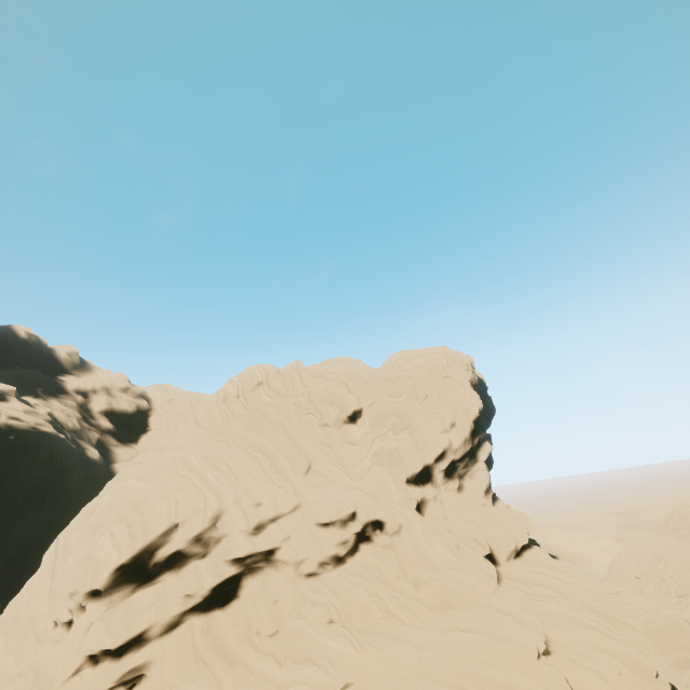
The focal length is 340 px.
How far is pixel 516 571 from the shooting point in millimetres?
26875

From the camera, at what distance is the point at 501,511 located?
3097 centimetres

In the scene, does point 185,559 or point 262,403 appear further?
point 262,403

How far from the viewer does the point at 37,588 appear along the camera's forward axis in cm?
2912

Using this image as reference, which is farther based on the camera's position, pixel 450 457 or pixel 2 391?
pixel 2 391

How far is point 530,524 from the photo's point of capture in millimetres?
30406

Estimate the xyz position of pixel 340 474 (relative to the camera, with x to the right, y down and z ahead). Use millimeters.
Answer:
(-461, 12356, 32812)

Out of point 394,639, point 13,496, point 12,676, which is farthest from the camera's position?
point 13,496

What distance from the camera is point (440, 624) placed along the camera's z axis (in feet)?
75.8

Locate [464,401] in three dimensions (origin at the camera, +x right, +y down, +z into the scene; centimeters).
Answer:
(1179, 560, 3416)

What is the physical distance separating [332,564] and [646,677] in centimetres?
1974

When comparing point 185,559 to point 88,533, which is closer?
point 185,559

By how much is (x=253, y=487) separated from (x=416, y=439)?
15.1 meters

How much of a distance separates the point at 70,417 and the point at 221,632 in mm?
69882

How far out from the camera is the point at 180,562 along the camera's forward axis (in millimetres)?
26125

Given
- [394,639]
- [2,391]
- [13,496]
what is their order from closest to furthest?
[394,639], [13,496], [2,391]

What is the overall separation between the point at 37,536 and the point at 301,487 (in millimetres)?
53627

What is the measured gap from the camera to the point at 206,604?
25.5 m

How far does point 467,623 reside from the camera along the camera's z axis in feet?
73.7

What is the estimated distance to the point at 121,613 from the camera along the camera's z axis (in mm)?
24109

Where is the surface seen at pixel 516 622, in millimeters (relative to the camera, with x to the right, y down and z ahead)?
(11082, 17892, 22234)

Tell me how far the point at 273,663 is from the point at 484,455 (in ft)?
76.7

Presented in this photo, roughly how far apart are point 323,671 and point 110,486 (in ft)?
75.1
